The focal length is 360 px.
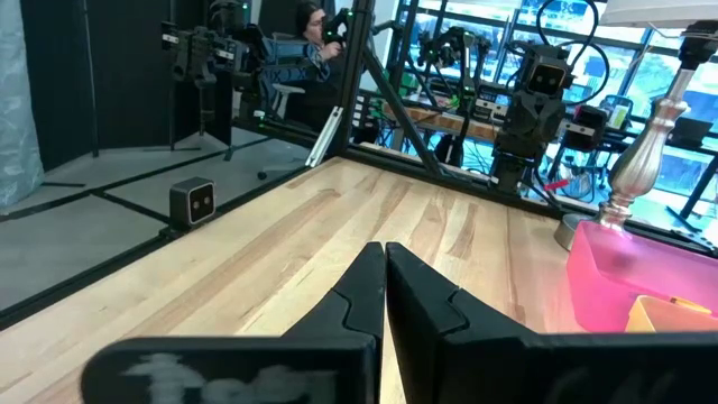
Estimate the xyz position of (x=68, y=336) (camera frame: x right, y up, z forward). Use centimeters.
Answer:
(-21.5, -10.0, 26.9)

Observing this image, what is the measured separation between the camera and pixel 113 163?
8.749 ft

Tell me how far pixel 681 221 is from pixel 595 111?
12.353 ft

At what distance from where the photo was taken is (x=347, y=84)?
77.1cm

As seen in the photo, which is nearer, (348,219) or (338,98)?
(348,219)

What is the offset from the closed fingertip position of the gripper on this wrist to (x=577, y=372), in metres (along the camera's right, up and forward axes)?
(0.011, 0.002, -0.074)

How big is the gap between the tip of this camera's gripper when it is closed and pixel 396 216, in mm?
476

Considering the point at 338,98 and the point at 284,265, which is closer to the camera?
the point at 284,265

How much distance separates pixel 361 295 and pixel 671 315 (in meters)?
0.402

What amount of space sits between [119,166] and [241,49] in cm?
244.2

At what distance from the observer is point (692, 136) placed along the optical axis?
311.4cm

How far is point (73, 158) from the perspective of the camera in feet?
8.025

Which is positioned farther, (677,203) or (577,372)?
(677,203)

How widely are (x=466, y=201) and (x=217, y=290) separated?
0.510 meters

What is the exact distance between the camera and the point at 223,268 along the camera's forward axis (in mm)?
377

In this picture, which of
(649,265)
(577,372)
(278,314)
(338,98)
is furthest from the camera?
(338,98)

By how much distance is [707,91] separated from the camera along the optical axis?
309.7 centimetres

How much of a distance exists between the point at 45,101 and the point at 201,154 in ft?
3.806

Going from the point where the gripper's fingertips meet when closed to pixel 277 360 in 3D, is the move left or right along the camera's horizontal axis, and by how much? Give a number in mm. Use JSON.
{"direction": "left", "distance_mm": 18}

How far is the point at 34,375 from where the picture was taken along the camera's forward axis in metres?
0.238

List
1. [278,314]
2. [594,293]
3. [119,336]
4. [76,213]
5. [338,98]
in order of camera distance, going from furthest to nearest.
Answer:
[76,213]
[338,98]
[594,293]
[278,314]
[119,336]

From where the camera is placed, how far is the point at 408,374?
0.279 feet

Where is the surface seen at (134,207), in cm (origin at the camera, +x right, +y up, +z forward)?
(-132.4, -3.2, 214.7)

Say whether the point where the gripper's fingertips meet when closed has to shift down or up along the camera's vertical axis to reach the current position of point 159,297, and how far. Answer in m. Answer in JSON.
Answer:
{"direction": "down", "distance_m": 0.067}

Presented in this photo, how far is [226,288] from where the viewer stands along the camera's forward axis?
1.145ft

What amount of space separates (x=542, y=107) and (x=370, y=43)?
369 mm

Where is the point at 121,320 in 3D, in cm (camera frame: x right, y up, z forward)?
(-19.0, -9.6, 29.1)
